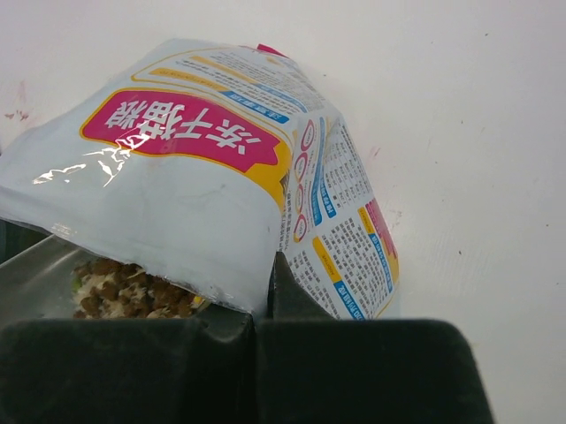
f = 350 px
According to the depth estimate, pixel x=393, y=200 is 16.3 inches from the camera.
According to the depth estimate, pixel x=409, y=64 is 16.6 inches from the camera.
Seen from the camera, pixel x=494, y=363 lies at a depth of 16.4 inches.
